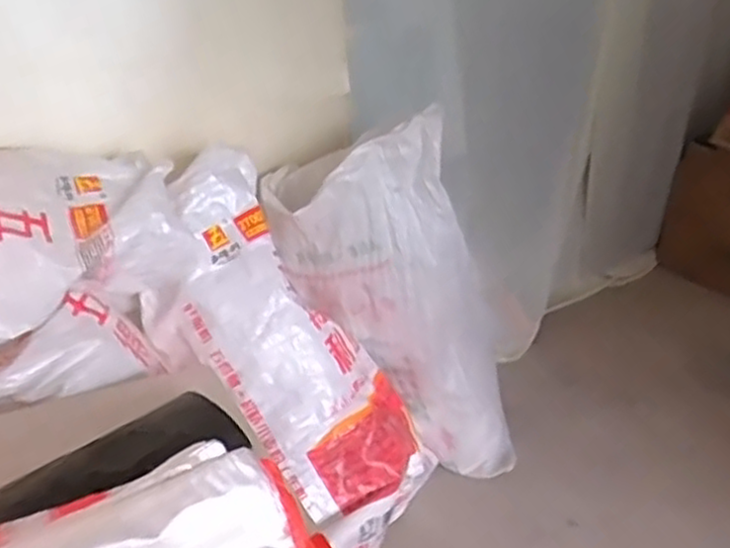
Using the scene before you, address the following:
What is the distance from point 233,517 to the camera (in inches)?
21.57

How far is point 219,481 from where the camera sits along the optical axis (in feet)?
1.805

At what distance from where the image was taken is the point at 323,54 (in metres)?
1.383

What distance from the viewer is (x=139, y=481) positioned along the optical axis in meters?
0.552

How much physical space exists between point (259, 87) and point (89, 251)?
0.554 metres

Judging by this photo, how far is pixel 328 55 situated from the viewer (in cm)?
138.8

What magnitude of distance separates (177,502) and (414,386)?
0.870 meters

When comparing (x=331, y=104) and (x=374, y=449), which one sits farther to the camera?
(x=331, y=104)

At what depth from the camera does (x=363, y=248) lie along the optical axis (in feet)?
4.035

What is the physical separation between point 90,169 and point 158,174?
4.41 inches

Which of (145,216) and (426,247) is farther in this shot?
(426,247)

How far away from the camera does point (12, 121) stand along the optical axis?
4.512 ft

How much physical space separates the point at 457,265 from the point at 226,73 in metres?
0.580

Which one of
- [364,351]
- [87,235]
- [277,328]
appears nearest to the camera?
[87,235]

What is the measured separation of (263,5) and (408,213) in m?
0.488

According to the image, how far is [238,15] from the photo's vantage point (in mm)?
1336

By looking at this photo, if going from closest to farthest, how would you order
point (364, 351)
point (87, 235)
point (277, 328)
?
point (87, 235)
point (277, 328)
point (364, 351)

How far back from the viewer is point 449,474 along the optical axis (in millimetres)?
1473

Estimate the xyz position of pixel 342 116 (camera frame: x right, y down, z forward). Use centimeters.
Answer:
(-4.6, -32.0, 145.8)

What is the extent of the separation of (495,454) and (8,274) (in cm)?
97.2

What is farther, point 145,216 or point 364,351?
point 364,351

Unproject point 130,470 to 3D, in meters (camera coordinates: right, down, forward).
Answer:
(-0.272, 0.228, 0.838)

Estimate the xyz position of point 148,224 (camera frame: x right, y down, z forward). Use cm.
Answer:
(-30.7, -7.1, 102.2)
